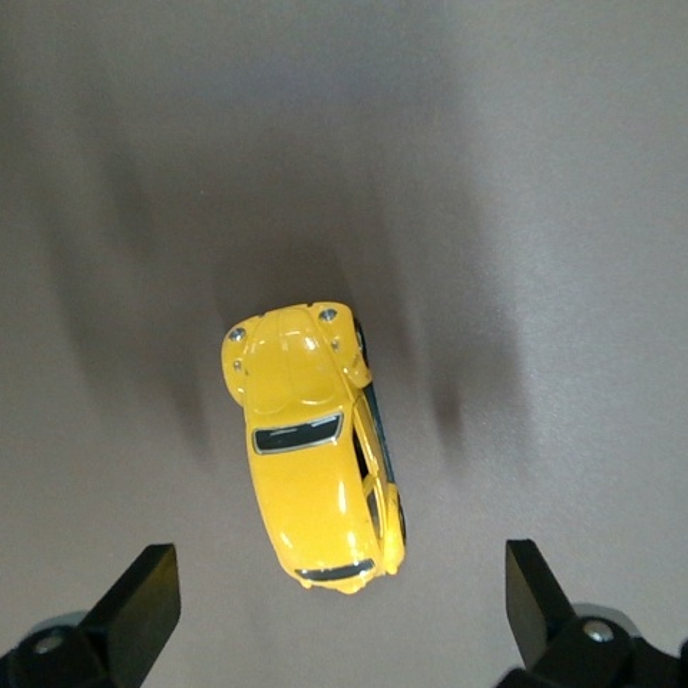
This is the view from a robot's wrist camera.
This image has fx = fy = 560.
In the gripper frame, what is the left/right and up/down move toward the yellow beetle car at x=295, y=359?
left: 15 mm / up: 55 mm
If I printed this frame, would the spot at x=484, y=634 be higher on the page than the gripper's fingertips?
nope
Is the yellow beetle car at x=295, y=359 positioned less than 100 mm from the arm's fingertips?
yep
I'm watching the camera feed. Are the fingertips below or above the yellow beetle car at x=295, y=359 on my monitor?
below
